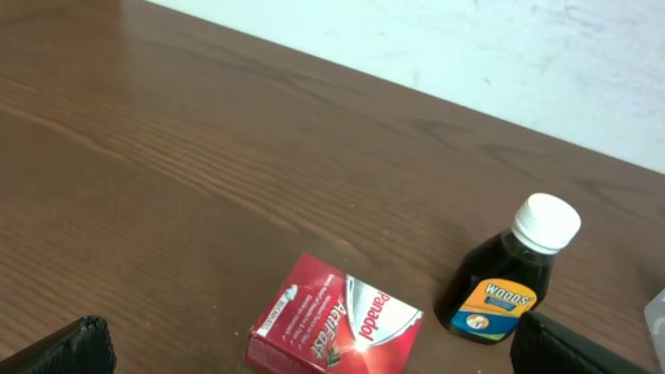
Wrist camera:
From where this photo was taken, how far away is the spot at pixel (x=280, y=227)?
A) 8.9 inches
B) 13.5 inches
B
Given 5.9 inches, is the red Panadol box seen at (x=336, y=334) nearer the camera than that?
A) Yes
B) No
B
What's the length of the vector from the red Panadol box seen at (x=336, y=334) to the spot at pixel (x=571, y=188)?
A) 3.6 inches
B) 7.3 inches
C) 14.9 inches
C
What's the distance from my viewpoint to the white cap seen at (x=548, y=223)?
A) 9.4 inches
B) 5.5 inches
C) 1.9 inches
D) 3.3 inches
A
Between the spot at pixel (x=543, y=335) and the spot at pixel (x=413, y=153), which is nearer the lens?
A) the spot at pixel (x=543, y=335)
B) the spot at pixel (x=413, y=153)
A
